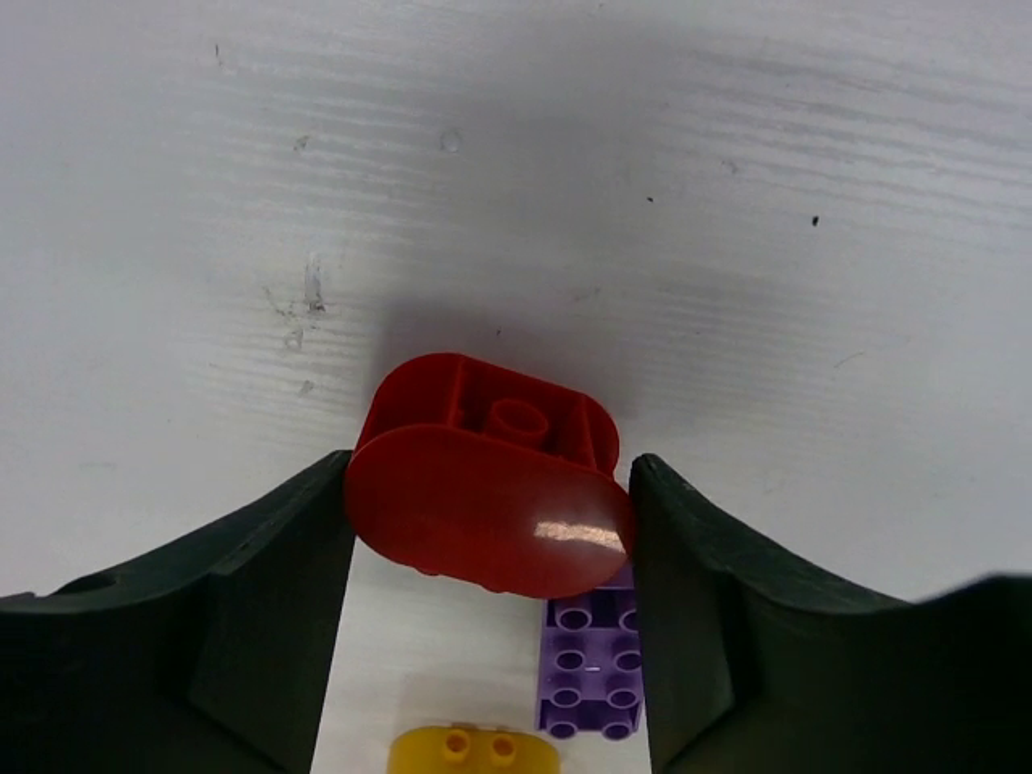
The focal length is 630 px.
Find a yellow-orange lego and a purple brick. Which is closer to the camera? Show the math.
Yellow-orange lego: at (460, 749), depth: about 21.3 cm
Purple brick: at (589, 669), depth: about 17.1 cm
Comparison: 17.1 < 21.3
Closer: purple brick
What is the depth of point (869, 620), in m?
0.04
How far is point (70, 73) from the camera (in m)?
0.12
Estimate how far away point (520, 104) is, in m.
0.12
